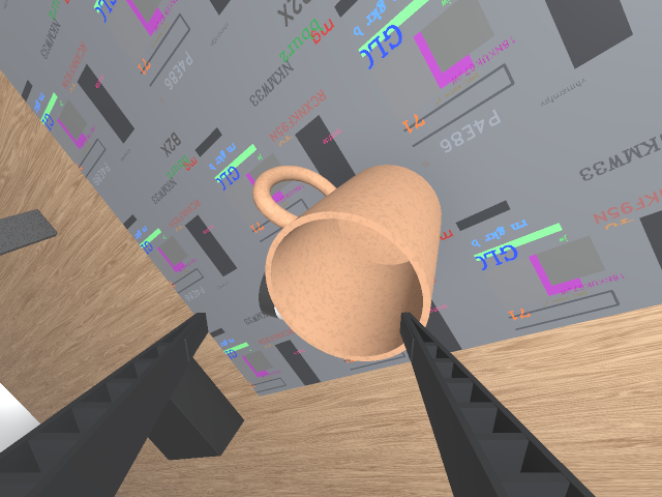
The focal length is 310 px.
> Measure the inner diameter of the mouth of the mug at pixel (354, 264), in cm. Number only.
7.8
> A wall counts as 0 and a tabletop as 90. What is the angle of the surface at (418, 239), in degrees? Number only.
0
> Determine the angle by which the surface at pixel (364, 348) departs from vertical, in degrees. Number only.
0
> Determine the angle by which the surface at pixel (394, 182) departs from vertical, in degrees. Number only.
1
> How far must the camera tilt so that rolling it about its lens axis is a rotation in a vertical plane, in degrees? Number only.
57
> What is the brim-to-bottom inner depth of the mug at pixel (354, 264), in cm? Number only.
10.5
